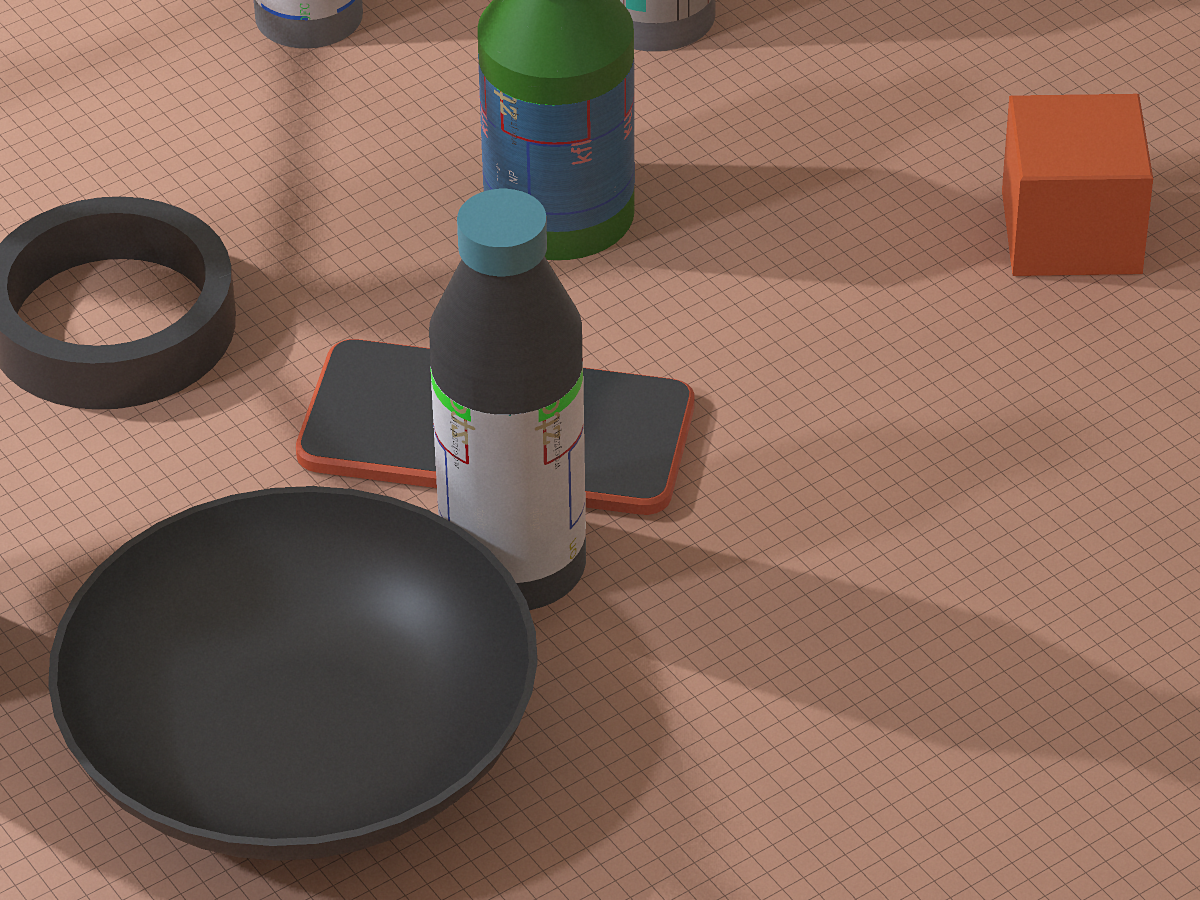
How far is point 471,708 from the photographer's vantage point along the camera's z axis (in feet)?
4.619

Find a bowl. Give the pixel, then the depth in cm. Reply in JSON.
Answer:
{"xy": [293, 671], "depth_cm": 143.3}

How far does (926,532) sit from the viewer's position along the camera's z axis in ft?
4.872

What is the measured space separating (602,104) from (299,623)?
0.243 m

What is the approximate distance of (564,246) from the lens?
62.57 inches

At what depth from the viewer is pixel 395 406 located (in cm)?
152.4

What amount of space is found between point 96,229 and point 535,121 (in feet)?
0.593

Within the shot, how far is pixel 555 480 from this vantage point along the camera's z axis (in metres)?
1.420

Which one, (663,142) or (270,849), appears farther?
(663,142)

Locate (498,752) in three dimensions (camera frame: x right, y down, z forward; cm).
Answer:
(-3.4, 10.1, 135.5)

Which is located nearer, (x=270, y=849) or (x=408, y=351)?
(x=270, y=849)

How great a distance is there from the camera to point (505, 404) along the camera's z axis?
4.549 feet

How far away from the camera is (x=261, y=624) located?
1445 mm

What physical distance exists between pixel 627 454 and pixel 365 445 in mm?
98

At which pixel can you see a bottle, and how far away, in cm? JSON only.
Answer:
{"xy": [511, 398], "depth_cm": 138.4}

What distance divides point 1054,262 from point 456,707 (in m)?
0.325

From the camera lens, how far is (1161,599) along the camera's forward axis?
1.460 meters

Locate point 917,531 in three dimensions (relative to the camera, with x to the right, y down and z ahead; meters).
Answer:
(0.116, 0.030, 1.485)

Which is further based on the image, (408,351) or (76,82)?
(76,82)
